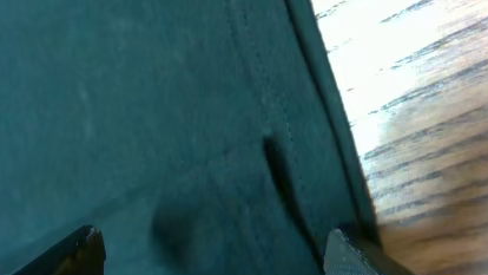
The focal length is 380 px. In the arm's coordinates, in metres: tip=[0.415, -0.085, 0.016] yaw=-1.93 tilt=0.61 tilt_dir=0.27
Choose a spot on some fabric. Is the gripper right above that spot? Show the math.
Fabric: at (81, 63)
Spot straight below the gripper: (244, 223)
Error right in the image ≈ -0.068 m
Error up in the image ≈ 0.055 m
Image right, in the arm's axes = (cos(yaw), sin(yaw)) = (cos(-1.93), sin(-1.93)) = (-0.352, -0.936)
Image up, in the arm's axes = (-sin(yaw), cos(yaw)) = (0.936, -0.352)
Move = error right * image right + error up * image up = -0.068 * (-0.352, -0.936) + 0.055 * (0.936, -0.352) = (0.075, 0.044) m
Target = tip + move = (0.415, -0.085) + (0.075, 0.044) = (0.490, -0.041) m
Length of the move = sqrt(0.075^2 + 0.044^2) = 0.087 m
Lined up (within 0.02 m)? 0.087 >= 0.02, so no
